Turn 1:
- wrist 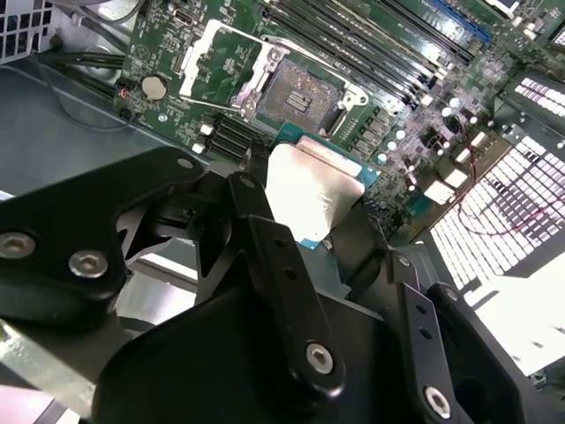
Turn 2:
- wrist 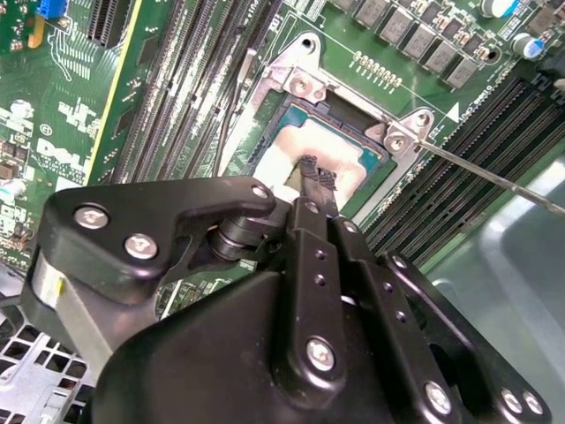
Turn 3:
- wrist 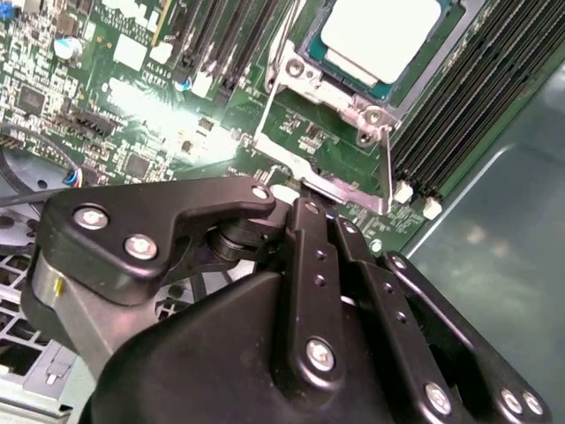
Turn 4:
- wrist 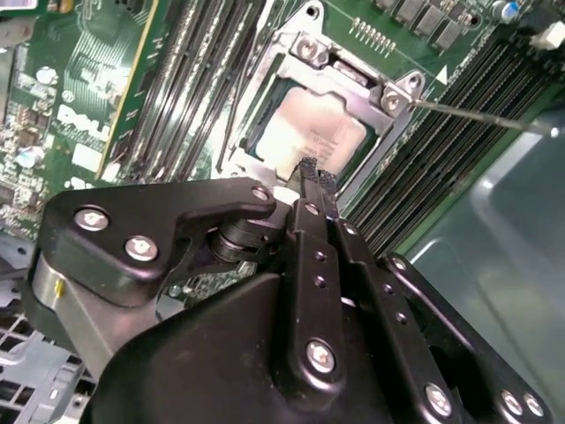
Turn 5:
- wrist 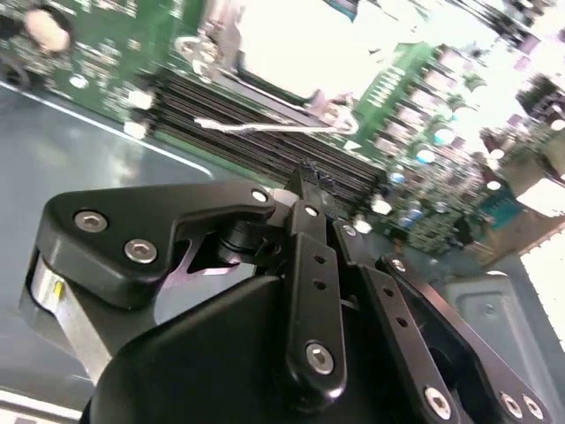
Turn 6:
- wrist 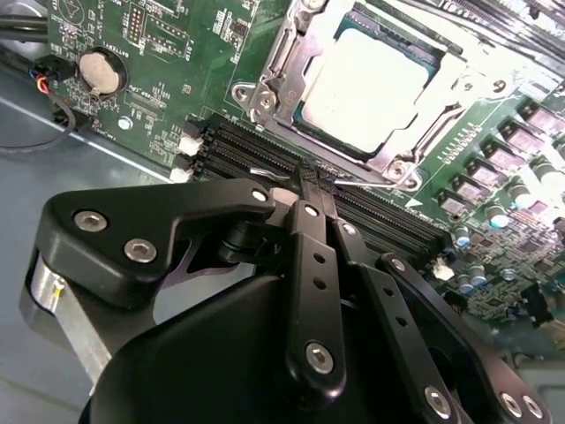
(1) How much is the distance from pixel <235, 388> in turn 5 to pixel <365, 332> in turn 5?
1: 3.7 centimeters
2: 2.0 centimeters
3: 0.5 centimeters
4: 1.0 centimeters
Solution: 1
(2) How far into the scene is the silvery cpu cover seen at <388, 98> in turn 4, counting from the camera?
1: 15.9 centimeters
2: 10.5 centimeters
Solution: 1
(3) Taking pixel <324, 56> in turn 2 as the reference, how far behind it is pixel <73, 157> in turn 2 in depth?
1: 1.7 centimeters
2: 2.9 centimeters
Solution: 2
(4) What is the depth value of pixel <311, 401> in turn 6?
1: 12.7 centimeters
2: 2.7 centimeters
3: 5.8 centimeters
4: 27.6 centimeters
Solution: 3
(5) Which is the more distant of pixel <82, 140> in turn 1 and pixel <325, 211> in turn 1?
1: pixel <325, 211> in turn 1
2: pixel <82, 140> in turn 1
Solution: 2
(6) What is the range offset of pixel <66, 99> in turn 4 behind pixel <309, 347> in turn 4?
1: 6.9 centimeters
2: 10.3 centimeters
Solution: 2
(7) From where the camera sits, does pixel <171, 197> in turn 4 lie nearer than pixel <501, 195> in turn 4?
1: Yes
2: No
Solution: 1
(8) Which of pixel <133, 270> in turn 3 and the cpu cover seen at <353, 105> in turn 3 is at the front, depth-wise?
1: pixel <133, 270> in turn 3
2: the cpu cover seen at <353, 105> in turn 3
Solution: 1
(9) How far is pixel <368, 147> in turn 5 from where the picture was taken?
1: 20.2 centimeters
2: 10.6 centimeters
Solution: 1
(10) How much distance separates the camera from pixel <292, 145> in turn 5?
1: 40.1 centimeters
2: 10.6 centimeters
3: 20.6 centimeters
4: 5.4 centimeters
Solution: 3
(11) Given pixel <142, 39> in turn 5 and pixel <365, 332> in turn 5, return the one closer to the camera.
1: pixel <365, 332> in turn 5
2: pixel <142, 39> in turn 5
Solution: 1
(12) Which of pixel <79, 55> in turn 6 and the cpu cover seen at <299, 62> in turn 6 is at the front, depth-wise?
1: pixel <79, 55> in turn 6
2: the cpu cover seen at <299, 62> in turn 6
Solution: 2
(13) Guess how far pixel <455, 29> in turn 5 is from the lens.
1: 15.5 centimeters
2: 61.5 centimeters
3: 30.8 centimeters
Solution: 1
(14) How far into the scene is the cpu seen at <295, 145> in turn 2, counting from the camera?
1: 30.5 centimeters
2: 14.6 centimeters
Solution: 2
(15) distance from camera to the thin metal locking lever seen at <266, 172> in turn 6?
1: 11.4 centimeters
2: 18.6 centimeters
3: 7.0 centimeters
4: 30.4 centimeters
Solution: 2
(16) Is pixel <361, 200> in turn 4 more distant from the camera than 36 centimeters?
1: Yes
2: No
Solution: 2
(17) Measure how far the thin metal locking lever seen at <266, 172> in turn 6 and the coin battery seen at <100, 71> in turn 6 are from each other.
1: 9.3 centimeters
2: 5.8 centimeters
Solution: 1
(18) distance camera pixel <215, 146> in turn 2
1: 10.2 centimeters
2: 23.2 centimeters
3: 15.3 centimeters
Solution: 3
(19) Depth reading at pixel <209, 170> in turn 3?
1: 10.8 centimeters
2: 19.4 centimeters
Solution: 2
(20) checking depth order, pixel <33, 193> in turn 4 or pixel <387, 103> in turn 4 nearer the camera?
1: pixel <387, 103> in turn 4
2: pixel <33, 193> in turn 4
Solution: 1
